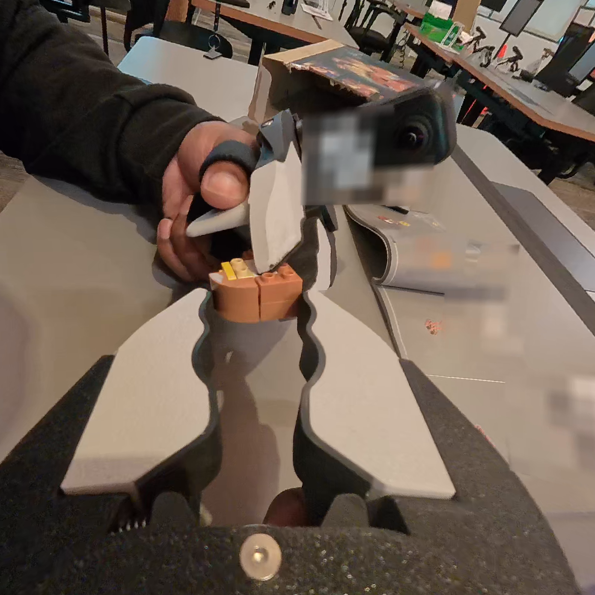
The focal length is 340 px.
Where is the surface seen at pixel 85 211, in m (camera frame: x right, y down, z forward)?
(-0.182, -0.073, 0.280)

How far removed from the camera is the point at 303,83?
1.712 feet

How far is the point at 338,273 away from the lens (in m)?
0.331

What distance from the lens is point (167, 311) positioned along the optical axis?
10.7 centimetres

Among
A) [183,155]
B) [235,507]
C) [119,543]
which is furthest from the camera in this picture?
[183,155]

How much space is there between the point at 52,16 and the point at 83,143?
11.8cm

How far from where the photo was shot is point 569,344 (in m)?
0.368

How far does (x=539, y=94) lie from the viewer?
2575 mm

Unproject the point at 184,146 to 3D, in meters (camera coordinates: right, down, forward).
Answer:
(-0.079, -0.102, 0.234)

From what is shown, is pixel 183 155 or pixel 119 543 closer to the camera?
pixel 119 543

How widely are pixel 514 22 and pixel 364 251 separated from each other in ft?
16.131

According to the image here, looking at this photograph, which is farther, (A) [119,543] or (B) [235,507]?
(B) [235,507]

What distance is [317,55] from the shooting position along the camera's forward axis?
0.547 meters

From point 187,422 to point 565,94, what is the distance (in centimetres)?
390.6

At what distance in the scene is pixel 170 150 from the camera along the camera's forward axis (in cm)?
25.3

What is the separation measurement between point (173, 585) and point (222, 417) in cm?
16.2

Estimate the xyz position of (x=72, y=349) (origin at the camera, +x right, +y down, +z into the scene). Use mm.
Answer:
(-139, 32, 195)

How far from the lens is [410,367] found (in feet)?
0.309

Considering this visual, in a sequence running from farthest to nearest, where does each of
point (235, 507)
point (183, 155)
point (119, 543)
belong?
point (183, 155) > point (235, 507) > point (119, 543)

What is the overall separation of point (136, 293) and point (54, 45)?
22.4cm

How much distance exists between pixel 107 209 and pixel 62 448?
0.937ft

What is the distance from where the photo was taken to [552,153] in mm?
2442
